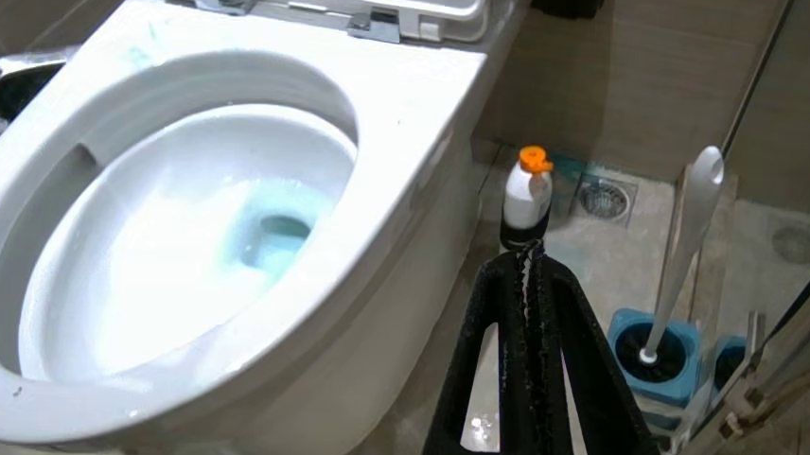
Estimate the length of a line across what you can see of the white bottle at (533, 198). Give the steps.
Actual size ≈ 6.0 cm
Endpoints: (505, 195), (551, 201)
Size in the image = √((551 - 505)² + (201 - 195)²) = 46 px
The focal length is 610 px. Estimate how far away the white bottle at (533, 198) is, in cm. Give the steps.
Distance = focal length × actual size / size in the image = 610 × 6.0 / 46 = 79.6 cm
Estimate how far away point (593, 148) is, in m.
1.072
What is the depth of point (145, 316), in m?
0.596
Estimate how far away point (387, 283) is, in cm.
70.1
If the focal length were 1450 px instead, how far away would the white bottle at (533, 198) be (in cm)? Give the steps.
Distance = focal length × actual size / size in the image = 1450 × 6.0 / 46 = 189.1 cm
